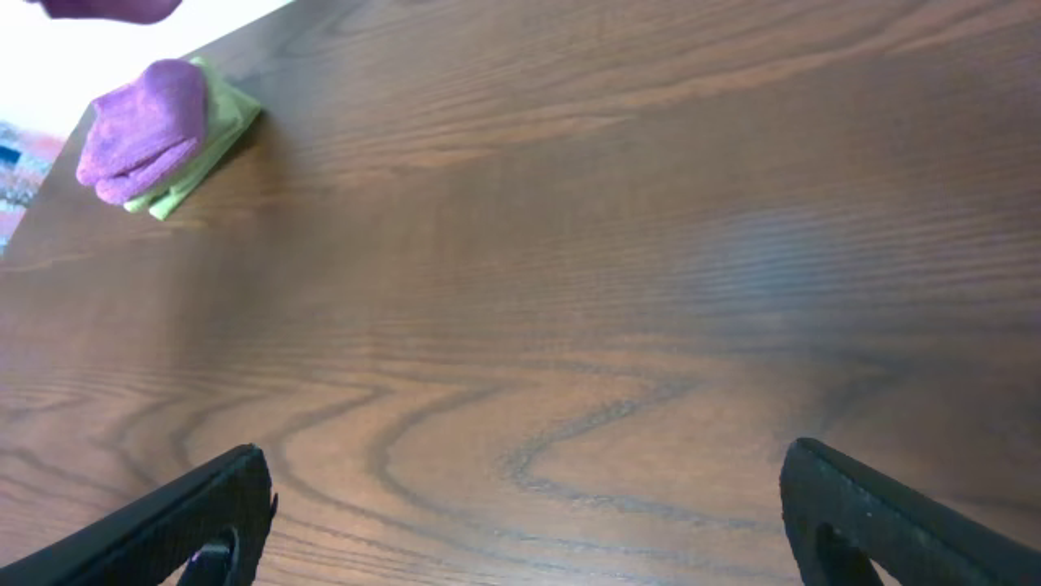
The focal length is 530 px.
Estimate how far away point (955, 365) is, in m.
0.216
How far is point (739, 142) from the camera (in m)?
0.304
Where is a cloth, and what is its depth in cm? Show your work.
Location: (147, 135)
Endpoints: (77, 172), (206, 92)
Apparent size = sqrt((206 - 77)**2 + (172 - 92)**2) = 152 px
Actual size ~ 15.5 cm
Depth = focal length * actual size / apparent size = 530 * 15.5 / 152 = 54.0 cm
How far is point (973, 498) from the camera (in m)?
0.197
